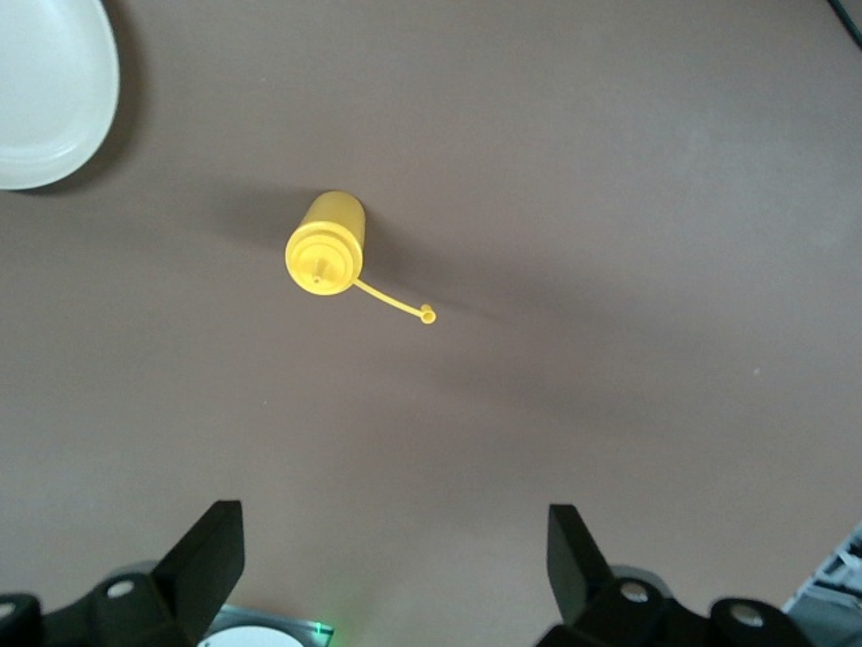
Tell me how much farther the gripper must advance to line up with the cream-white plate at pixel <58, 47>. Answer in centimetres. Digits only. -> 24.8
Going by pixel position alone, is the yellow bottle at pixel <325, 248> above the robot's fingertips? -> yes
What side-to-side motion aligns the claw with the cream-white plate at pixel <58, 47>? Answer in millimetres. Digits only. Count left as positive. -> 264
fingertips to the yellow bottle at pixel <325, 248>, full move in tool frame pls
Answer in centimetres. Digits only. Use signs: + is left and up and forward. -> [5.3, 8.8, 16.0]
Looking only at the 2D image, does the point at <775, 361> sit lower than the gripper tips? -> no
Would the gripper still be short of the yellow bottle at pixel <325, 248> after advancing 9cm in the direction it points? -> yes
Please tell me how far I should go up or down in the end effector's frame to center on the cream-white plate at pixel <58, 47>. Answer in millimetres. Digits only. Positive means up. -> 237
